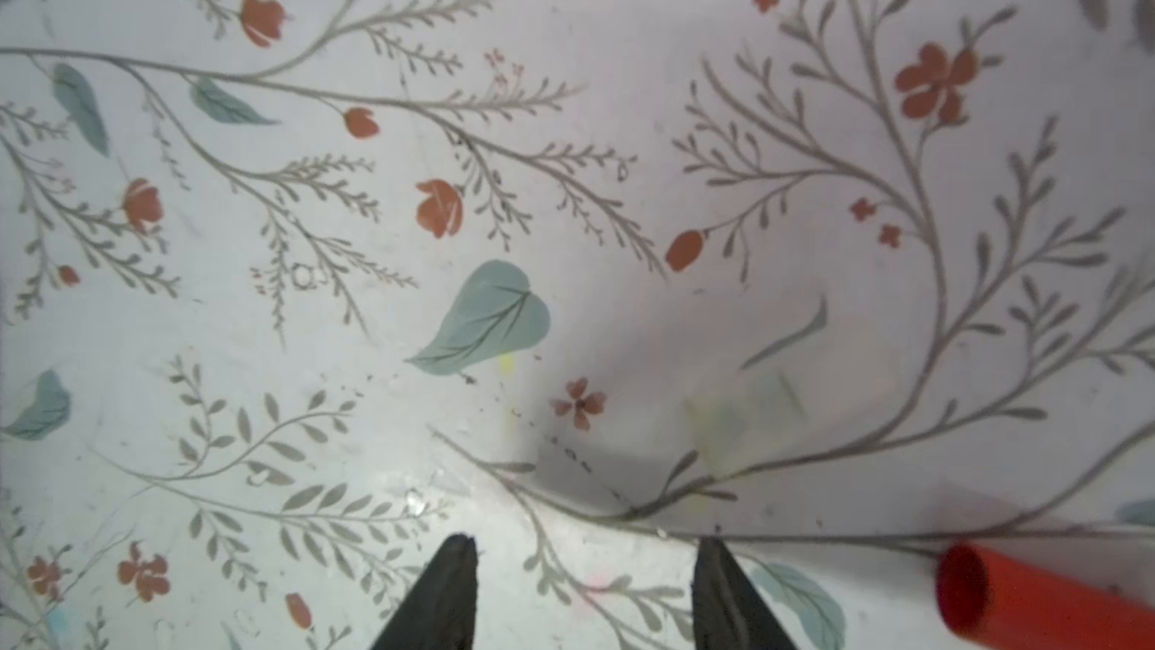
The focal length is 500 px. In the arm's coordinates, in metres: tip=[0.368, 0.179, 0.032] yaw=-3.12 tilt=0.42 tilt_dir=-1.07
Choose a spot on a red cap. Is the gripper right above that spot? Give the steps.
Red cap: pixel (1080, 636)
Going straight down, the gripper lands at: (594, 516)
Error right in the picture ≈ 0.085 m
Error up in the picture ≈ -0.005 m
Picture right, in the arm's axes = (cos(yaw), sin(yaw)) = (cos(-3.12), sin(-3.12)) = (-1.000, -0.022)
Picture up, in the arm's axes = (-sin(yaw), cos(yaw)) = (0.022, -1.000)
Move = error right × picture right + error up × picture up = 0.085 × (-1.000, -0.022) + (-0.005) × (0.022, -1.000) = (-0.085, 0.003) m
Target = tip + move = (0.368, 0.179) + (-0.085, 0.003) = (0.283, 0.182) m
Length of the move = √((-0.085)² + 0.003²) = 0.085 m
Lined up (within 0.02 m)? 0.085 ≥ 0.02, so no
